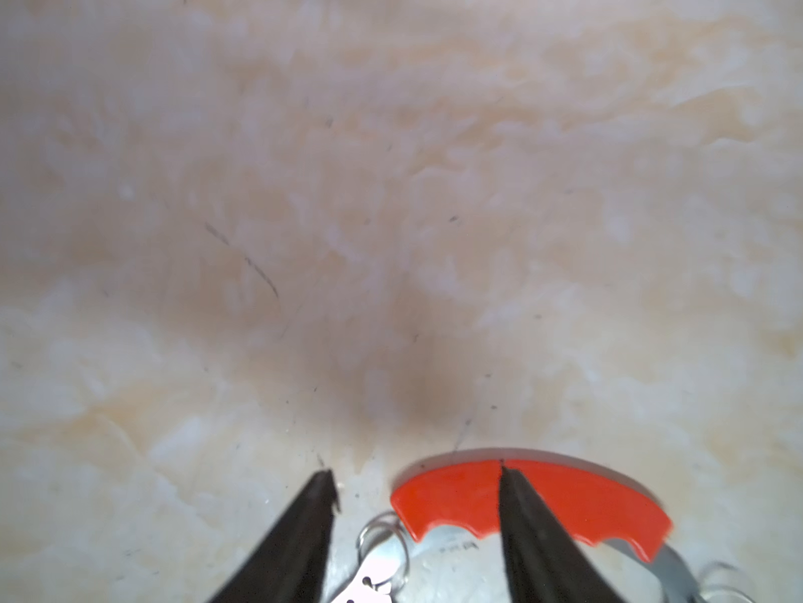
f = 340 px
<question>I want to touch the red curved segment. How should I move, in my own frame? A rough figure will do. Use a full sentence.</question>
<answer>The three-part move needed to put the fingertips on the red curved segment is 2 cm right, 5 cm down and 3 cm forward.</answer>
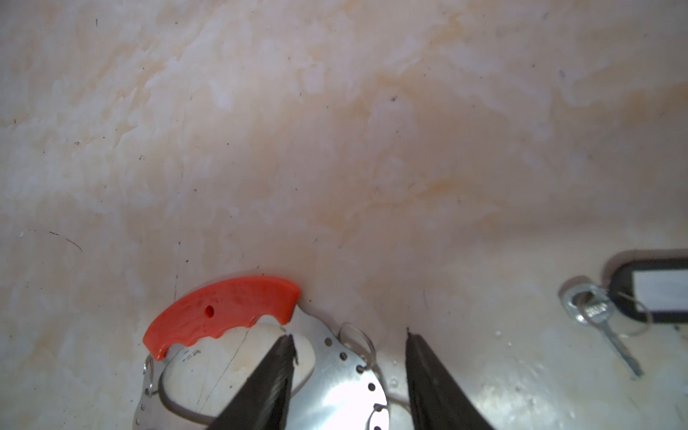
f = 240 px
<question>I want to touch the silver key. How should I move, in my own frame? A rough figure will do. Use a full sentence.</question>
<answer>The three-part move needed to put the fingertips on the silver key is 10 cm right, 1 cm up and 1 cm forward.</answer>
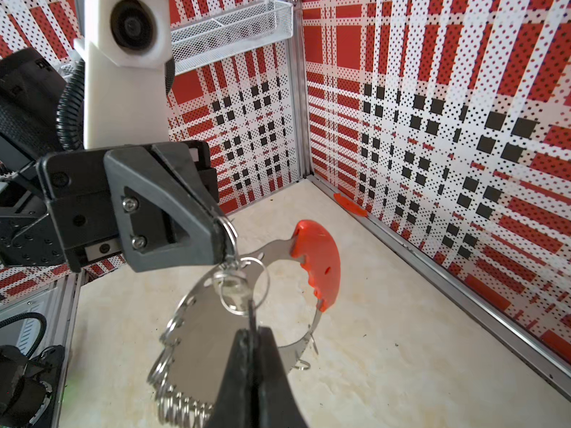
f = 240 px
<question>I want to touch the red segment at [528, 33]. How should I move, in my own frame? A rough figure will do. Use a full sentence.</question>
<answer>The three-part move needed to put the fingertips on the red segment at [528, 33] is 30 cm right, 13 cm up and 25 cm forward.</answer>
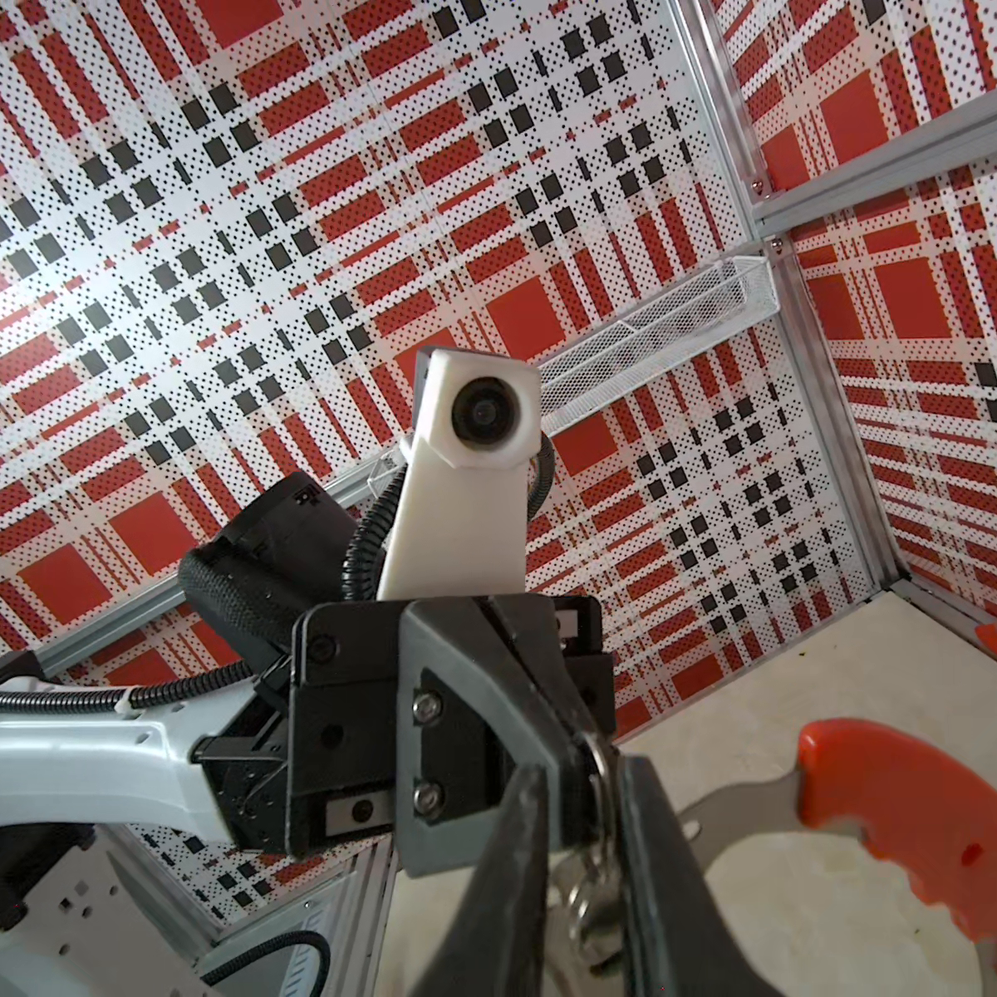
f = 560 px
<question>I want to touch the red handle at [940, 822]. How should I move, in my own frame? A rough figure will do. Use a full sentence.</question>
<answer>The three-part move needed to put the fingertips on the red handle at [940, 822] is 8 cm right, 3 cm down and 2 cm forward.</answer>
